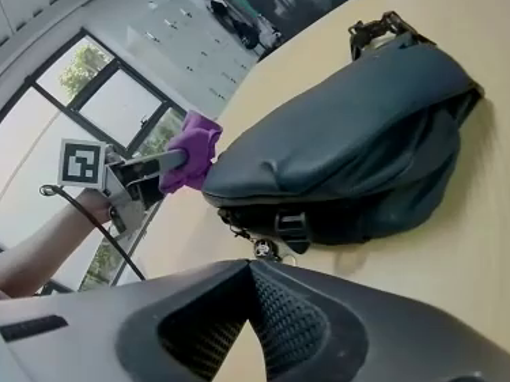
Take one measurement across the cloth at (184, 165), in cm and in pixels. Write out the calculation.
Real size ≈ 14.3 cm
Endpoints: (175, 193), (203, 116)
Size in pixels = √((203 − 175)² + (193 − 116)²) = 82 px
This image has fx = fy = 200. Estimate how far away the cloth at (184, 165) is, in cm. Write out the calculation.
Distance = focal length × real size ÷ size in pixels = 200 × 14.3 ÷ 82 = 34.9 cm
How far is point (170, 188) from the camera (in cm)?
34.1
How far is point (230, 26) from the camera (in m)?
2.784
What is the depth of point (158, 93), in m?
2.520
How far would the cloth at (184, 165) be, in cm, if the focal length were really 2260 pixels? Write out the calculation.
Distance = focal length × real size ÷ size in pixels = 2260 × 14.3 ÷ 82 = 394.1 cm
